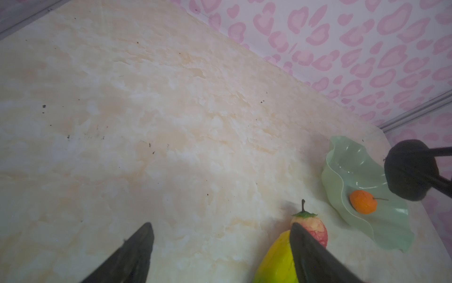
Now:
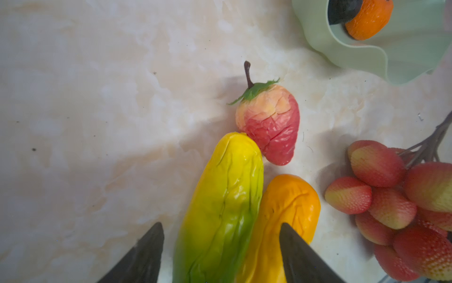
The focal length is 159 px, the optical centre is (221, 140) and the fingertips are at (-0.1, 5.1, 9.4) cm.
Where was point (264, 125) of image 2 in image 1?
[311, 234]
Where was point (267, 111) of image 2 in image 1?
[313, 227]
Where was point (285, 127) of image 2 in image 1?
[321, 240]
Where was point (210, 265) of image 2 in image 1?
out of view
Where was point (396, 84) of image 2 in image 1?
[380, 247]
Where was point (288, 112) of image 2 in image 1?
[323, 232]
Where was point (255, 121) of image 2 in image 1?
[306, 230]
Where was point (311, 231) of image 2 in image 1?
out of view
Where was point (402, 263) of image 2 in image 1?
out of view
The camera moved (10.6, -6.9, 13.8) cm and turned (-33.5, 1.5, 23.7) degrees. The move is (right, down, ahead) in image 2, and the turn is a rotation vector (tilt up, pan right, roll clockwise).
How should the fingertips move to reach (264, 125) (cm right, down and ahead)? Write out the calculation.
Match in image 1: (311, 234)
Lens distortion: small
Corrected for the turn = (311, 234) rotated by (33.5, -1.5, -23.7) degrees = (307, 96)
Parallax in x = 307 - 264 = 43 px
Pixels from centre = 307 - 221 = 86 px
Depth = (focal length * move right - pixels from centre * move ahead) / parallax = (159 * 10.6 - 86 * 13.8) / 43 = (1685.4 - 1186.8) / 43 = 498.6 / 43 = 11.6 cm
Right of the camera = (x - centre x) * depth / focal length = (264 - 221) * 11.6 / 159 = 3.1 cm
Down from the camera = (y - centre y) * depth / focal length = (125 - 140) * 11.6 / 159 = -1.1 cm
From the fingertips = (right, down, depth) - fingertips = (3.1, -1.1, 11.6) - (-0.1, 5.1, 9.4) = (3.2, -6.2, 2.2) cm
Would the fingertips close on that exact spot? no
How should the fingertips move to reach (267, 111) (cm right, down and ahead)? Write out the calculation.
Match in image 1: (313, 227)
Lens distortion: small
Corrected for the turn = (313, 227) rotated by (33.5, -1.5, -23.7) degrees = (309, 90)
Parallax in x = 309 - 267 = 42 px
Pixels from centre = 309 - 221 = 88 px
Depth = (focal length * move right - pixels from centre * move ahead) / parallax = (159 * 10.6 - 88 * 13.8) / 42 = (1685.4 - 1214.4) / 42 = 471 / 42 = 11.2 cm
Right of the camera = (x - centre x) * depth / focal length = (267 - 221) * 11.2 / 159 = 3.2 cm
Down from the camera = (y - centre y) * depth / focal length = (111 - 140) * 11.2 / 159 = -2.0 cm
From the fingertips = (right, down, depth) - fingertips = (3.2, -2.0, 11.2) - (-0.1, 5.1, 9.4) = (3.3, -7.1, 1.8) cm
Would the fingertips close on that exact spot? no
